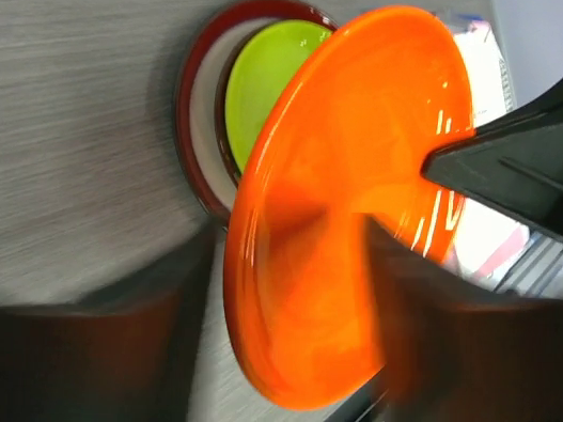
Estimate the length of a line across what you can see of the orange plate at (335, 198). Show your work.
Real span ≈ 13.9 cm
Edges: (256, 388), (440, 21)
Span in pixels = √((440 − 256)² + (388 − 21)²) = 411 px
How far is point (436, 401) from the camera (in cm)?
9.2
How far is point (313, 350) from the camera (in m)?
0.155
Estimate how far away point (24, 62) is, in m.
0.229
